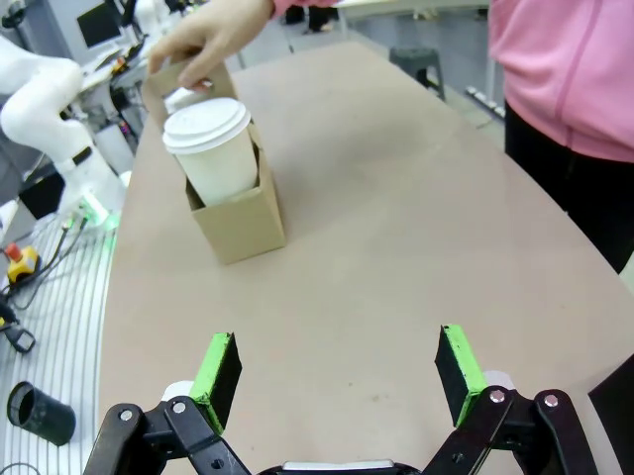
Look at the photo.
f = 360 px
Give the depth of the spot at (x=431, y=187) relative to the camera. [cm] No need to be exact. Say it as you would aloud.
forty-five centimetres
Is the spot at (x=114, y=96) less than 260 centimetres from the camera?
yes
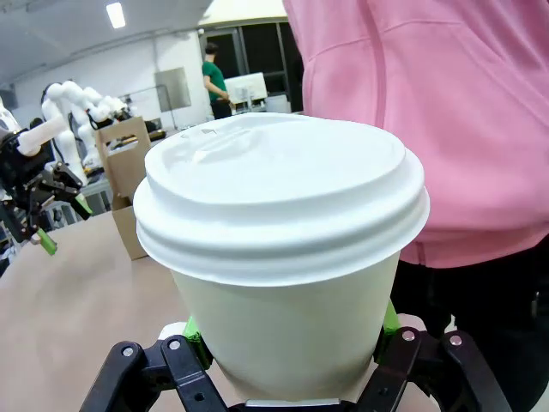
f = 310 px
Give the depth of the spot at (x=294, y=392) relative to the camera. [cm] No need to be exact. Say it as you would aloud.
ten centimetres
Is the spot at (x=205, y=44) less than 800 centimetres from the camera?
yes
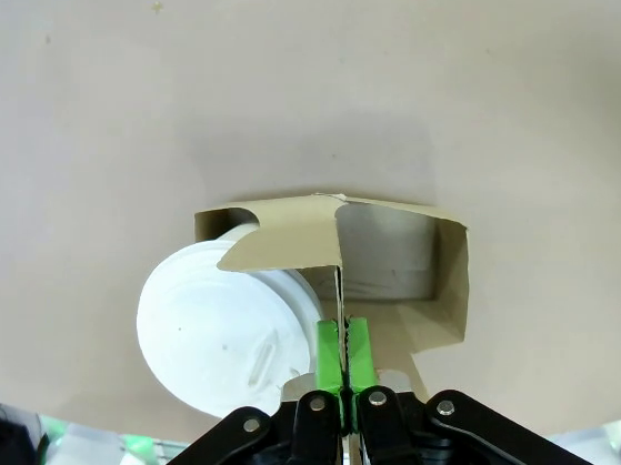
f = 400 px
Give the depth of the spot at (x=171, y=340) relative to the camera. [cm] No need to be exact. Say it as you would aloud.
eighteen centimetres
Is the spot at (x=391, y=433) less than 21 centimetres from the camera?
yes
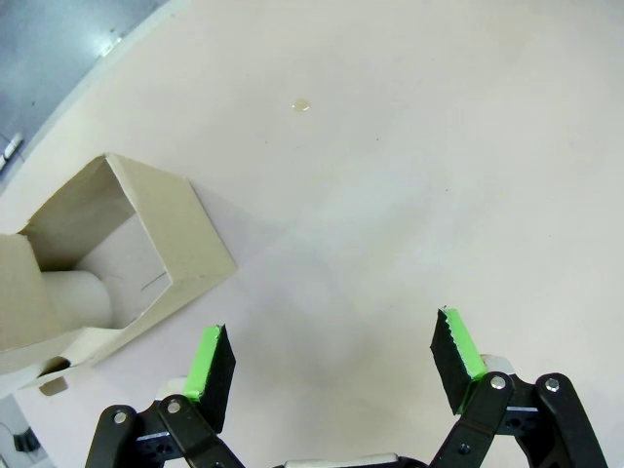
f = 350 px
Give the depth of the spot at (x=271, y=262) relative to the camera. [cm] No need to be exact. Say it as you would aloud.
twenty-five centimetres
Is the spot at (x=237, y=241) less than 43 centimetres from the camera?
yes
